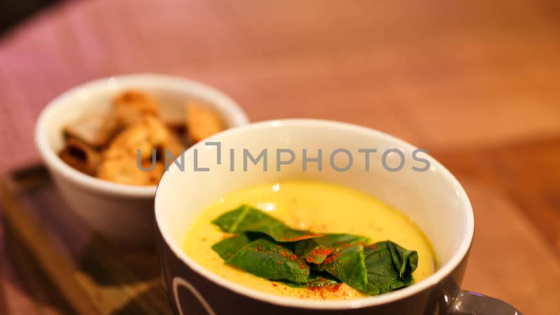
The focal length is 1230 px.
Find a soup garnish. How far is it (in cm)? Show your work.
Position in the image: (312, 255)
Endpoints: (212, 222), (411, 275)
Span in the image = √((411 − 212)² + (275 − 222)²) = 206 px
True span ≈ 7.5 cm
Depth = focal length × true span / span in the image = 1230 × 7.5 / 206 = 44.8 cm
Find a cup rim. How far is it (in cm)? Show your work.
Position in the image: (322, 302)
Endpoints: (154, 210), (469, 243)
Span in the image = √((469 − 154)² + (243 − 210)²) = 317 px
True span ≈ 10.5 cm
Depth = focal length × true span / span in the image = 1230 × 10.5 / 317 = 40.7 cm
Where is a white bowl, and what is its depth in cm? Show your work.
Position in the image: (107, 195)
Endpoints: (70, 207), (180, 78)
Span in the image = √((180 − 70)² + (207 − 78)²) = 170 px
True span ≈ 7.3 cm
Depth = focal length × true span / span in the image = 1230 × 7.3 / 170 = 52.8 cm
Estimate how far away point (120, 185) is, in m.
0.505
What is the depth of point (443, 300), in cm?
41.7
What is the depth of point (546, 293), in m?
0.538
